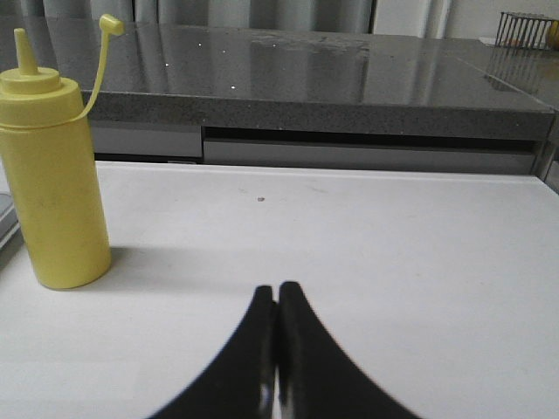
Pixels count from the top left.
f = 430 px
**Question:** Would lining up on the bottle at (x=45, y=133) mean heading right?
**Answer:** nope

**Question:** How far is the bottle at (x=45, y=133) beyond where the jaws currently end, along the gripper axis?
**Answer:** Moving straight along its axis, the tool tip reaches the level of the bottle at (x=45, y=133) after 19.1 cm.

